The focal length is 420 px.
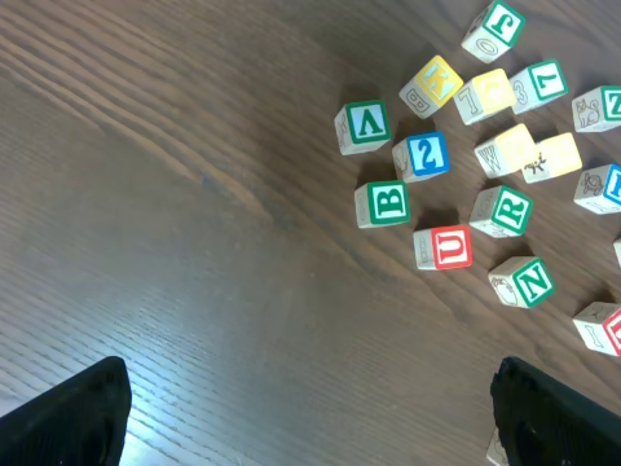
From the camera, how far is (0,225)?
0.277 meters

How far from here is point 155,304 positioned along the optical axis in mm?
292

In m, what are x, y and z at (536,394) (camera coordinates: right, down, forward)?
(0.041, 0.030, 0.077)

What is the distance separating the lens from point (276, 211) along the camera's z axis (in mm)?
313

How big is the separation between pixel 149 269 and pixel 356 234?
6.02 inches

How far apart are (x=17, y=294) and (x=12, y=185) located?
0.240ft

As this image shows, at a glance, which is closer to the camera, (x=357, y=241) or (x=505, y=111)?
(x=357, y=241)

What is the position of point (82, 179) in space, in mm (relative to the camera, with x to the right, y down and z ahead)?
(-158, -37, 289)

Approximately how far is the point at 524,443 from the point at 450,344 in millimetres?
266

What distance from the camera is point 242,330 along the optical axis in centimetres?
30.2

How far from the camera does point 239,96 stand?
31.4cm

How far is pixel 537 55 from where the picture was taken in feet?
1.203

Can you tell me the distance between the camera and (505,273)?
0.323 metres

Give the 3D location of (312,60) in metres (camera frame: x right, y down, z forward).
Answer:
(0.001, -0.134, 0.327)

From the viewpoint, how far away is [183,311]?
29.5cm

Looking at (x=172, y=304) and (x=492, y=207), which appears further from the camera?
(x=492, y=207)

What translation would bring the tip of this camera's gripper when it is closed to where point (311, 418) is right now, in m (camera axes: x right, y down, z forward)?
(0.002, 0.102, 0.212)

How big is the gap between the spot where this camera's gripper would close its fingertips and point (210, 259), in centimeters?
21.9

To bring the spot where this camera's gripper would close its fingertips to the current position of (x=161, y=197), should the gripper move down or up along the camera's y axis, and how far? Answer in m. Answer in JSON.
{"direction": "up", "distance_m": 0.059}

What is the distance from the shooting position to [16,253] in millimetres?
278

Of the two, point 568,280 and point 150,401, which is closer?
point 150,401

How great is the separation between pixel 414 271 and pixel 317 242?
0.081 m

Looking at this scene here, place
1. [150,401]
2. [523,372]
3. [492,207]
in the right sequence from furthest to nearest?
1. [492,207]
2. [150,401]
3. [523,372]

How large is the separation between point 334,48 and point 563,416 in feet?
1.040

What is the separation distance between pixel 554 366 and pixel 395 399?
14.2 centimetres

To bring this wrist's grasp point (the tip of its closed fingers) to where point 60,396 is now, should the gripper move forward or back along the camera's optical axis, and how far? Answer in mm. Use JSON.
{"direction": "back", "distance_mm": 21}

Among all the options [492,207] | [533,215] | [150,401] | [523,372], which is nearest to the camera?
[523,372]
